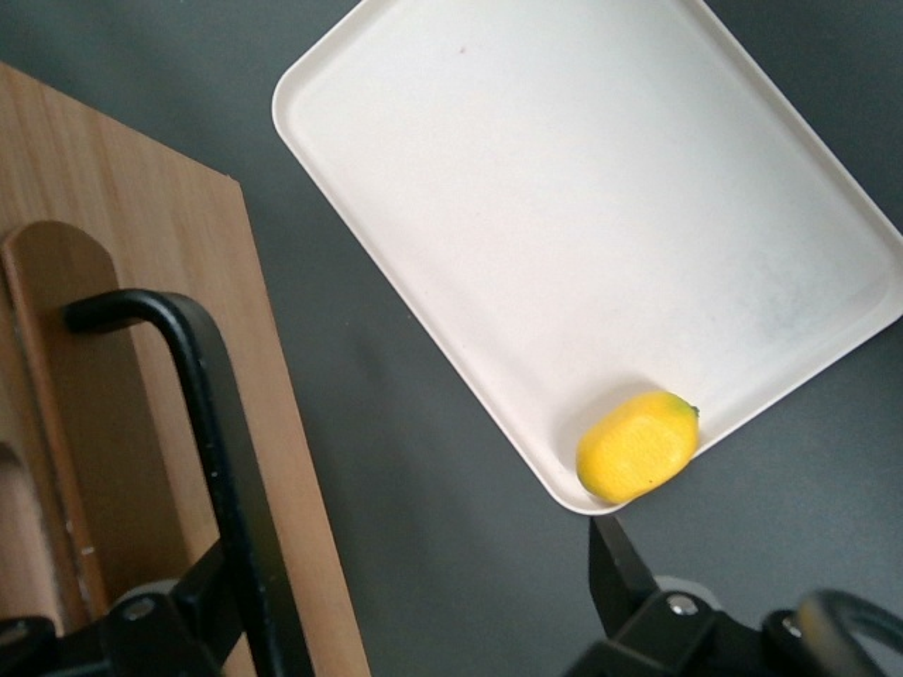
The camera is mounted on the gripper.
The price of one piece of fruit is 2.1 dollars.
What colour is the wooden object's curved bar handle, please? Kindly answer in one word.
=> Black
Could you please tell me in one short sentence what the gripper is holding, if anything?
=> The gripper does not appear to be holding anything.
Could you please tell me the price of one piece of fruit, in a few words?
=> 2.1 dollars
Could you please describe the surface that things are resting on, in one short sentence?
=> Things are resting on a plain, dark grey surface.
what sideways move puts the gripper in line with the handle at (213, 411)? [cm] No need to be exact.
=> 4 cm to the left
